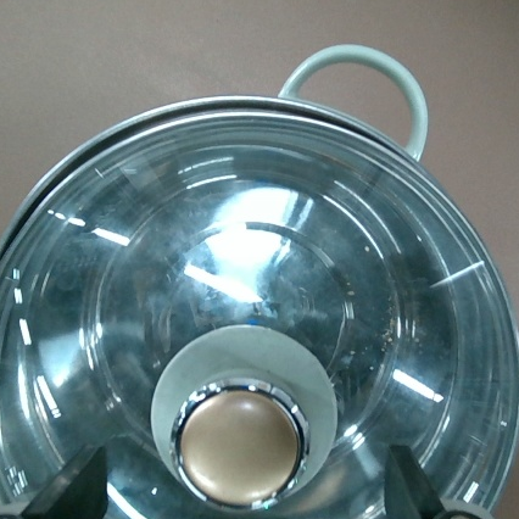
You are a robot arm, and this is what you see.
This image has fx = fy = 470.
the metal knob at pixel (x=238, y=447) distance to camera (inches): 6
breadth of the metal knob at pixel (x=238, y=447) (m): 0.04
